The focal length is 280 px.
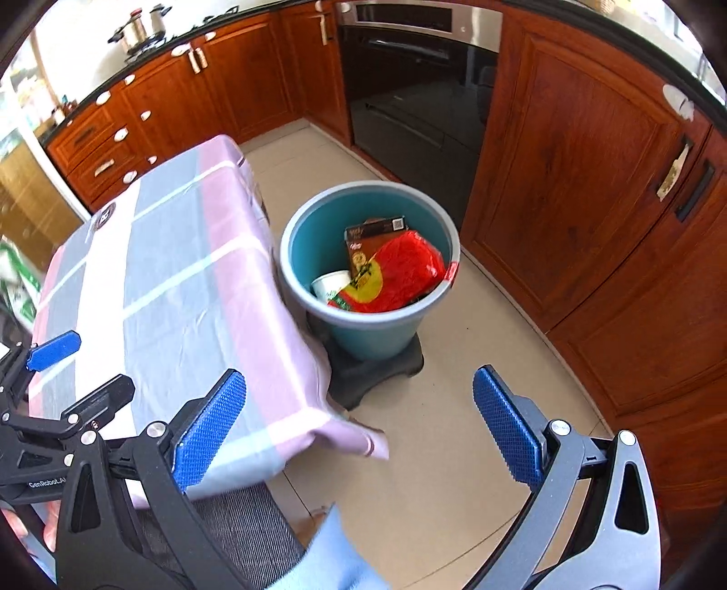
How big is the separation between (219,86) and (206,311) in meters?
1.263

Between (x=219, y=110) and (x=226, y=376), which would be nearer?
(x=226, y=376)

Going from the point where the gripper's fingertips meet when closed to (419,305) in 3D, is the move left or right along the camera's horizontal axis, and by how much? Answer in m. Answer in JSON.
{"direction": "right", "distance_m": 0.065}

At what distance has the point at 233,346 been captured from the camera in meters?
0.238

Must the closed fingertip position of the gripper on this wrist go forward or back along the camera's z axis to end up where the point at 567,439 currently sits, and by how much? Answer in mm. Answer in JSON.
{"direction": "back", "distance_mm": 75}

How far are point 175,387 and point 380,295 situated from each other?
0.290 meters

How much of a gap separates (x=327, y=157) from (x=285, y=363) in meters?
1.180

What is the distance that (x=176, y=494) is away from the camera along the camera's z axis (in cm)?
3.9

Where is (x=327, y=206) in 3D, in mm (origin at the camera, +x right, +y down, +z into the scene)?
(-50, -131, 416)

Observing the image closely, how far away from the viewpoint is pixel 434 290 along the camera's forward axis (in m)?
0.313

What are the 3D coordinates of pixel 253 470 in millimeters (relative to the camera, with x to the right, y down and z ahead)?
(-88, 148, 184)

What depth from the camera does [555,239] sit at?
18.00 inches

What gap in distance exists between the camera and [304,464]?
59.8 centimetres

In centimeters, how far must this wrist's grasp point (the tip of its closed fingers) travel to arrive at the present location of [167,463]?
9.5

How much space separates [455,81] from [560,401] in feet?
2.789

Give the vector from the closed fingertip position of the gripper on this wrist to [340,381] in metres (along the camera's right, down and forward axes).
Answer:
(-0.041, 0.149, 0.422)

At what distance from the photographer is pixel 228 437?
196 millimetres

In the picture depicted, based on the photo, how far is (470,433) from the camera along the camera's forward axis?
0.601m

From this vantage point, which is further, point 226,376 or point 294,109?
point 294,109

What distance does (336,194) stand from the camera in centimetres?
40.9

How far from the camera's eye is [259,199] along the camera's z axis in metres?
0.660

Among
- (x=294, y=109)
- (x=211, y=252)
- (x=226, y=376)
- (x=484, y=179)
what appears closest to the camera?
(x=226, y=376)

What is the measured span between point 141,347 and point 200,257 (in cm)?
13.2

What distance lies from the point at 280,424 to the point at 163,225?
34.5cm

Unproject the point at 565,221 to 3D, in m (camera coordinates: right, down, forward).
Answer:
(0.389, -0.134, 0.411)

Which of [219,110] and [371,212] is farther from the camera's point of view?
[219,110]

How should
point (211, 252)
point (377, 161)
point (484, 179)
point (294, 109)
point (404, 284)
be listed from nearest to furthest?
point (211, 252), point (404, 284), point (484, 179), point (377, 161), point (294, 109)
